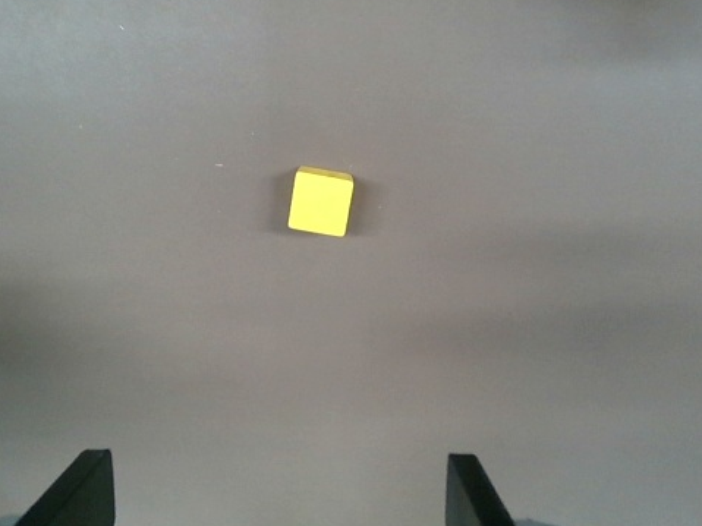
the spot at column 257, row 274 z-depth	0.550m.
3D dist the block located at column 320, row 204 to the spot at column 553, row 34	0.250m.
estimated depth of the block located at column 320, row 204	0.476m.
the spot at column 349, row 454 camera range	0.608m.
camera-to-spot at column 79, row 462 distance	0.144m.
